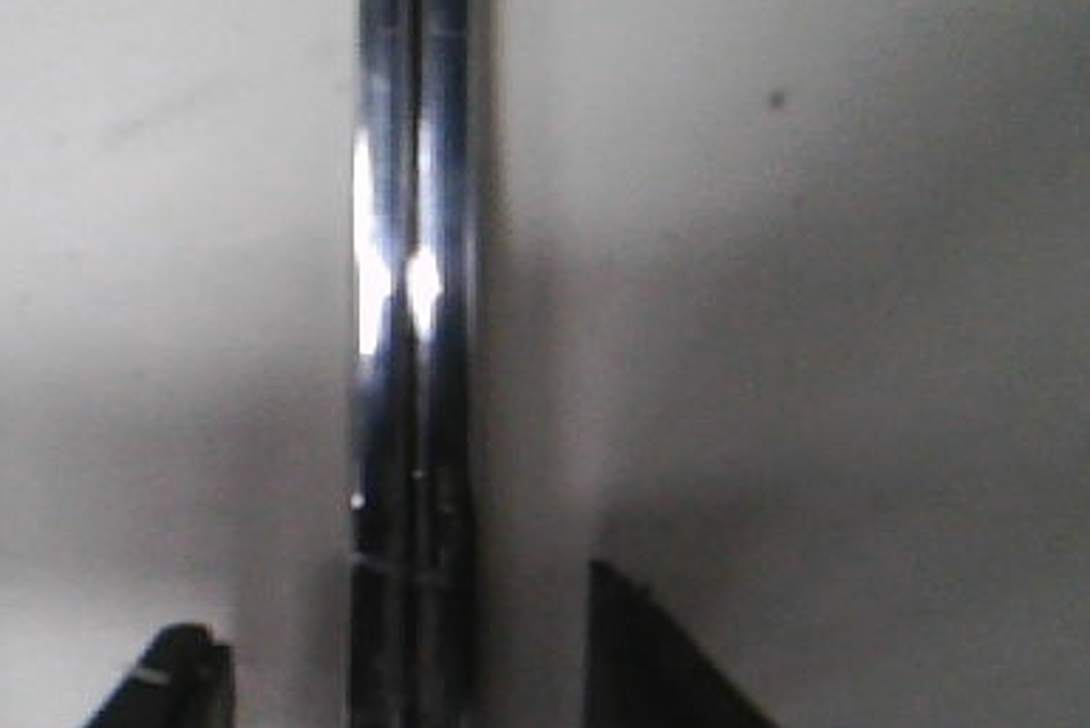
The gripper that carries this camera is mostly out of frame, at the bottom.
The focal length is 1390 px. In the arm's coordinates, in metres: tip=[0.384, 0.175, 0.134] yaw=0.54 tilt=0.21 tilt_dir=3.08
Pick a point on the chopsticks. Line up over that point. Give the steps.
Chopsticks: pixel (420, 347)
Where the gripper would land: (444, 665)
Gap right in the image ≈ -0.001 m
Gap up in the image ≈ 0.029 m
Image right, in the arm's axes = (cos(yaw), sin(yaw)) = (cos(0.54), sin(0.54)) = (0.858, 0.514)
Image up, in the arm's axes = (-sin(yaw), cos(yaw)) = (-0.514, 0.858)
Move = gap right × image right + gap up × image up = -0.001 × (0.858, 0.514) + 0.029 × (-0.514, 0.858) = (-0.016, 0.024) m
Target = tip + move = (0.384, 0.175) + (-0.016, 0.024) = (0.368, 0.199) m
Length of the move = √((-0.016)² + 0.024²) = 0.029 m
Lined up already (within 0.02 m)? 0.029 ≥ 0.02, so no
